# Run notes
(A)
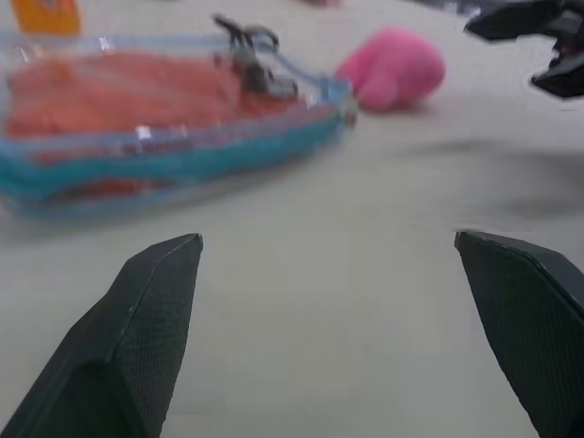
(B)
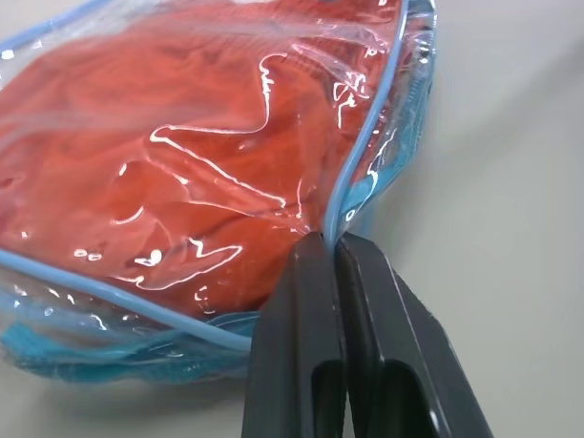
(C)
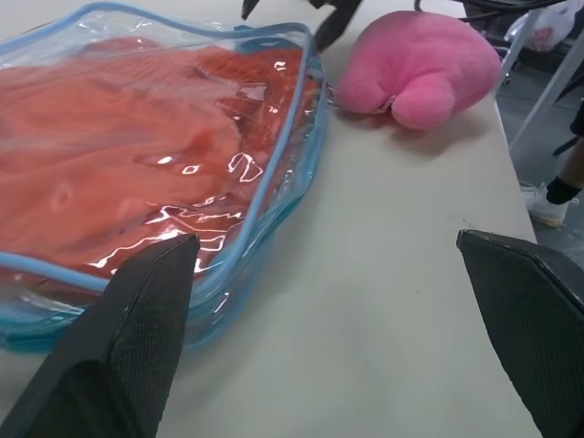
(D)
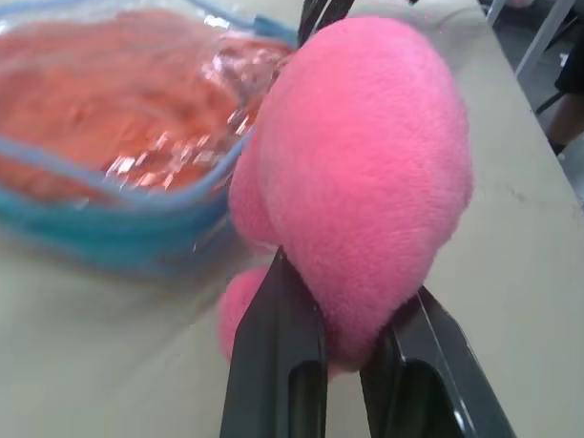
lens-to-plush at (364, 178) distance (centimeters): 6.0
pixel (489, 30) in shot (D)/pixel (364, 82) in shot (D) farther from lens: pixel (489, 30) in shot (D)
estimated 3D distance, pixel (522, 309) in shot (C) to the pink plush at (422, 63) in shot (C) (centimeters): 21.2
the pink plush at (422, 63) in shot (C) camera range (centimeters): 24.5
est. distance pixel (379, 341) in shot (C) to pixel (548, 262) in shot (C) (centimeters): 7.8
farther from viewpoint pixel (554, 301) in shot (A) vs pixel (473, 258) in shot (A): pixel (473, 258) in shot (A)
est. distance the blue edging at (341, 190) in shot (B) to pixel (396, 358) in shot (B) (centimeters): 4.8
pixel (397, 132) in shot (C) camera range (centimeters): 25.6
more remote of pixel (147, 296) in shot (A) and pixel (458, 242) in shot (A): pixel (458, 242) in shot (A)
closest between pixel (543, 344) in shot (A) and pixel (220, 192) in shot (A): pixel (543, 344) in shot (A)
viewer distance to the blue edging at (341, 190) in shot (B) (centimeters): 9.7
